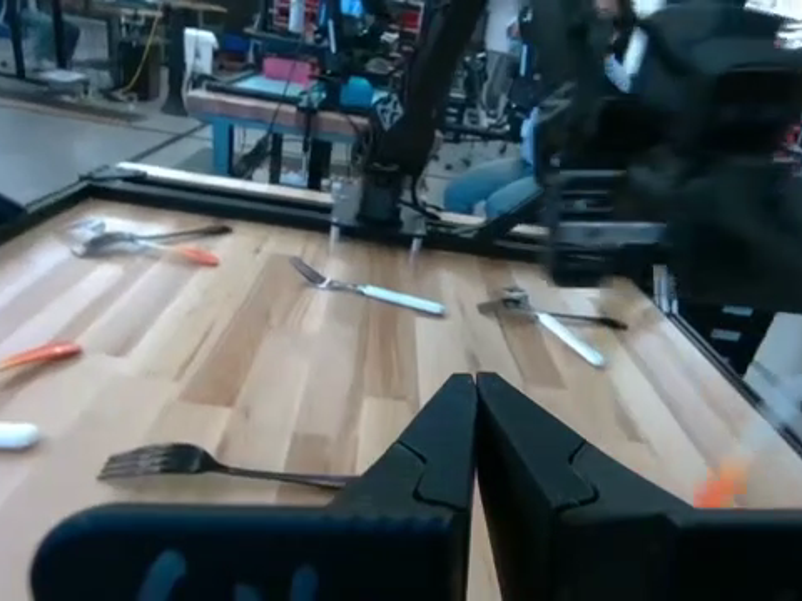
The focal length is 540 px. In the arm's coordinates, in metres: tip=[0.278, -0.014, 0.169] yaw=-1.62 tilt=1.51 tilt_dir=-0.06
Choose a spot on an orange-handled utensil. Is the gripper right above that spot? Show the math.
Orange-handled utensil: pixel (55, 351)
Spot straight below the gripper: below the image
Gap right in the image ≈ -0.255 m
Gap up in the image ≈ 0.248 m
Image right, in the arm's axes = (cos(yaw), sin(yaw)) = (cos(-1.62), sin(-1.62)) = (-0.049, -0.999)
Image up, in the arm's axes = (-sin(yaw), cos(yaw)) = (0.999, -0.049)
Move = gap right × image right + gap up × image up = -0.255 × (-0.049, -0.999) + 0.248 × (0.999, -0.049) = (0.260, 0.243) m
Goal = tip + move = (0.278, -0.014) + (0.260, 0.243) = (0.538, 0.229) m
Length of the move = √(0.260² + 0.243²) = 0.356 m
Lined up (within 0.02 m)? 0.356 ≥ 0.02, so no
